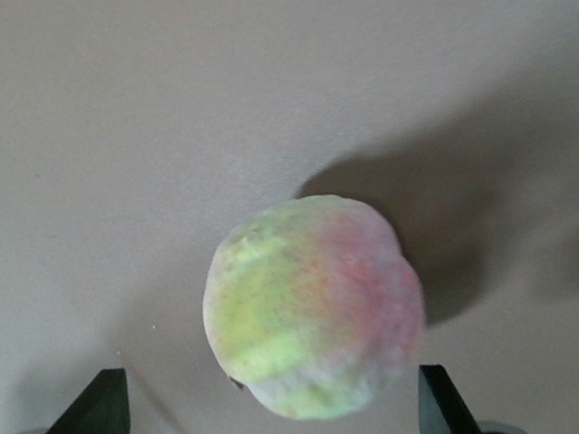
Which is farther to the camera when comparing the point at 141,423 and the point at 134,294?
the point at 141,423

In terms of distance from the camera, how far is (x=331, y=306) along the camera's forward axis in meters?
0.150

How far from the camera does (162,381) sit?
0.306 metres

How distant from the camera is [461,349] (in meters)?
0.199

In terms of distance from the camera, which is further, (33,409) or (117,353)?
(33,409)

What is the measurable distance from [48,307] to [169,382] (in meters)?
0.105

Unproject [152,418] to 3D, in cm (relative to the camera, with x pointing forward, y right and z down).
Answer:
(32.5, -8.9, 13.0)

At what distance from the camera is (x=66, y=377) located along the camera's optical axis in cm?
36.1

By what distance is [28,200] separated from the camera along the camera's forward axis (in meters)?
0.307

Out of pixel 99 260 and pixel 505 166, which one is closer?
pixel 505 166

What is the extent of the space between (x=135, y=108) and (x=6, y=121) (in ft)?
0.344

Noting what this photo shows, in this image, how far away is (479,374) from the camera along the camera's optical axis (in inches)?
7.82

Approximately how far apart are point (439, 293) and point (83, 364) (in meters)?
0.259

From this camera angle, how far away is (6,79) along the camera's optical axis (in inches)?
10.93

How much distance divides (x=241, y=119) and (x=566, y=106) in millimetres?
124

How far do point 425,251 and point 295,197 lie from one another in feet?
0.192

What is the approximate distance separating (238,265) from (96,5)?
0.151 metres

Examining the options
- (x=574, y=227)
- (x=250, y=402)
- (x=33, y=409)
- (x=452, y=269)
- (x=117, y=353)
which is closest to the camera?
(x=574, y=227)

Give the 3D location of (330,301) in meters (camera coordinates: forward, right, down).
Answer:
(0.150, 0.012, 0.025)

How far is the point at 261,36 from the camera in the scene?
19.3 centimetres

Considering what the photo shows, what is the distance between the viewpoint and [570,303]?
0.561 ft

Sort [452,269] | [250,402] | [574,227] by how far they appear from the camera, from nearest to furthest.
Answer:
[574,227], [452,269], [250,402]

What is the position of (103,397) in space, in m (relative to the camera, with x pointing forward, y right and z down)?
(0.135, -0.050, 0.048)
